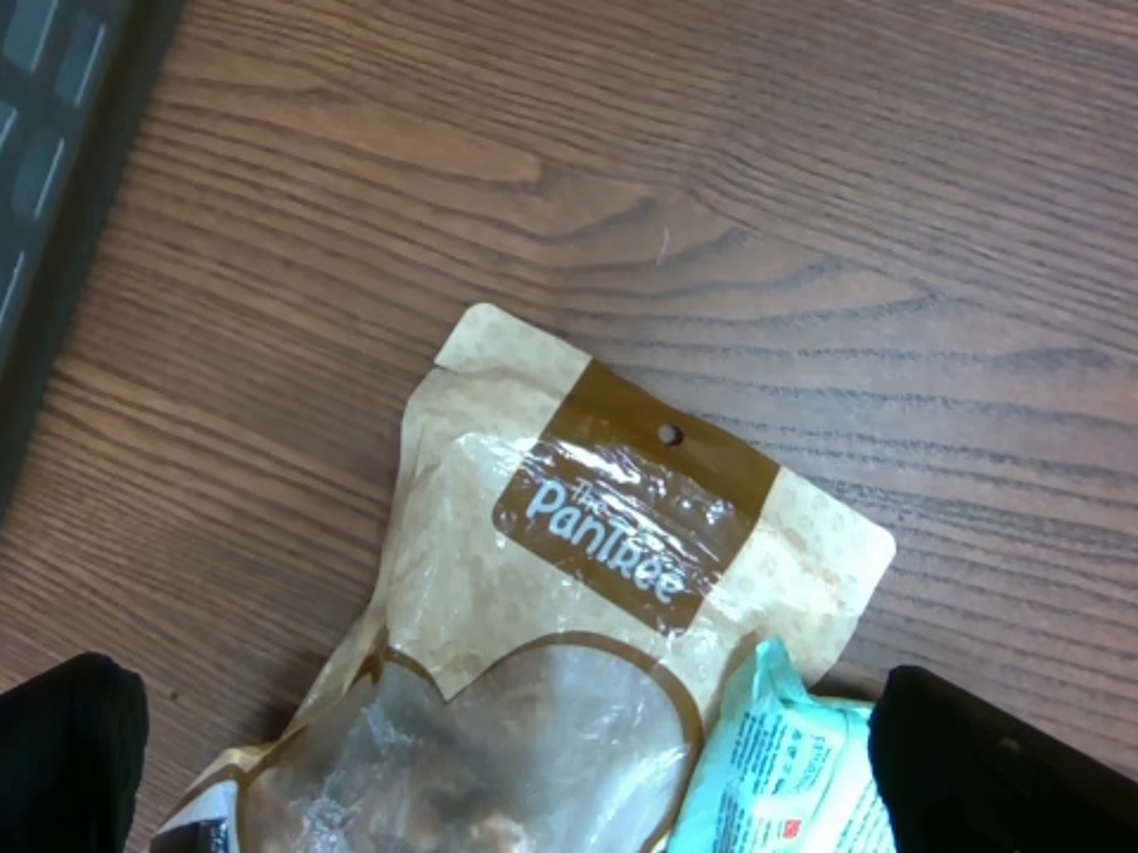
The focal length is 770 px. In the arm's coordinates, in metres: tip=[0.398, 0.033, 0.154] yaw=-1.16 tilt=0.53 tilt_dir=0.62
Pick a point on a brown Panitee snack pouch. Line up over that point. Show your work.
Brown Panitee snack pouch: at (610, 546)
Where the gripper would land: (550, 567)
Error right in the picture ~ 0.017 m
Error up in the picture ~ 0.007 m
Picture right, in the arm's axes = (cos(yaw), sin(yaw)) = (cos(-1.16), sin(-1.16)) = (0.399, -0.917)
Picture up, in the arm's axes = (-sin(yaw), cos(yaw)) = (0.917, 0.399)
Move = error right * picture right + error up * picture up = 0.017 * (0.399, -0.917) + 0.007 * (0.917, 0.399) = (0.013, -0.013) m
New position = tip + move = (0.398, 0.033) + (0.013, -0.013) = (0.411, 0.020) m
Length of the move = sqrt(0.013**2 + (-0.013)**2) = 0.018 m
Lined up to begin with (within 0.02 m)? 0.018 < 0.02, so yes
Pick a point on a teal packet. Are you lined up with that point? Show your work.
Teal packet: at (785, 797)
Where the gripper would land: (550, 567)
Error right in the picture ~ 0.066 m
Error up in the picture ~ -0.061 m
Picture right, in the arm's axes = (cos(yaw), sin(yaw)) = (cos(-1.16), sin(-1.16)) = (0.399, -0.917)
Picture up, in the arm's axes = (-sin(yaw), cos(yaw)) = (0.917, 0.399)
Move = error right * picture right + error up * picture up = 0.066 * (0.399, -0.917) + (-0.061) * (0.917, 0.399) = (-0.030, -0.085) m
New position = tip + move = (0.398, 0.033) + (-0.030, -0.085) = (0.368, -0.052) m
Length of the move = sqrt((-0.030)**2 + (-0.085)**2) = 0.090 m
Lined up (within 0.02 m)? 0.090 >= 0.02, so no
